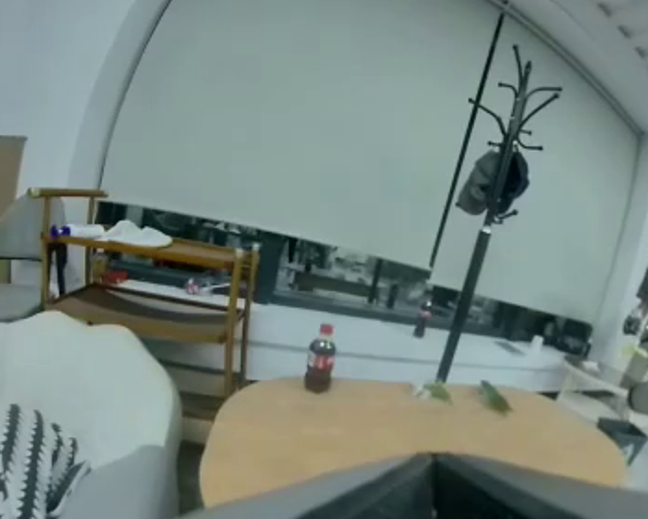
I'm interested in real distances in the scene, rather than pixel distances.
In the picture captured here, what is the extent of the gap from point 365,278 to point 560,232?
1538 mm

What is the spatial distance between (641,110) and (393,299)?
251.5 cm

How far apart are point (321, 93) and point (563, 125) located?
59.90 inches

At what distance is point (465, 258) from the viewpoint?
1396mm

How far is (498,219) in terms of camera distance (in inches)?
36.32

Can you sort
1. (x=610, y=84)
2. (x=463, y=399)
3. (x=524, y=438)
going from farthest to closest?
(x=610, y=84), (x=463, y=399), (x=524, y=438)

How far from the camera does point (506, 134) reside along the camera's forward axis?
870 mm

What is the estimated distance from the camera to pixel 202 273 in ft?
4.825

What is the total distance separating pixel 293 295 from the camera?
1.521m

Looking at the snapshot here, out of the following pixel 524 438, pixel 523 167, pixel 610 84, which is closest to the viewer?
pixel 524 438

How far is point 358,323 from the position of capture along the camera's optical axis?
4.645 feet

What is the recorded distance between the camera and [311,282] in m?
2.321

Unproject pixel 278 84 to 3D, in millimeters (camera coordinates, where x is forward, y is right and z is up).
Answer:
(1254, -239, 785)

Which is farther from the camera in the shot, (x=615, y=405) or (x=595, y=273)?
(x=595, y=273)

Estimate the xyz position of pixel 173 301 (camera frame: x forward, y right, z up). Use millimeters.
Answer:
(1055, -568, -136)

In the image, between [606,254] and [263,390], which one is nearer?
[263,390]

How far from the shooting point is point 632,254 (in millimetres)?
1333

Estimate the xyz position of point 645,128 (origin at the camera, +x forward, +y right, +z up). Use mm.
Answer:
(1300, 2503, 1328)

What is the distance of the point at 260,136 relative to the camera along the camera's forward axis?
4.190ft

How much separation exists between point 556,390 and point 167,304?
91.13 inches

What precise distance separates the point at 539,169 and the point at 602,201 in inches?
29.05

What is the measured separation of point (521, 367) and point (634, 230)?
1.590 meters

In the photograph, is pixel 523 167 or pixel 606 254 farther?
pixel 606 254
